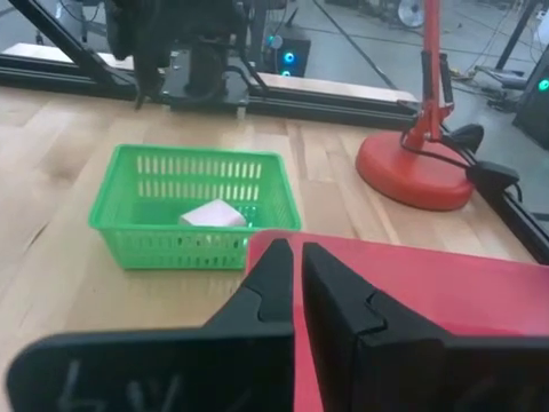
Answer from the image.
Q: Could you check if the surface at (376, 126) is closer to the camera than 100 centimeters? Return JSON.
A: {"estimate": true}
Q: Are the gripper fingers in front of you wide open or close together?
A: They are close together, with only a narrow gap between them.
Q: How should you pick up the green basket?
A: Grip it gently by its rim and keep it level so nothing inside slides or falls out.
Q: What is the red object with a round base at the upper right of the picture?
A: It looks like a red desk lamp, with its base and lower arm in view.
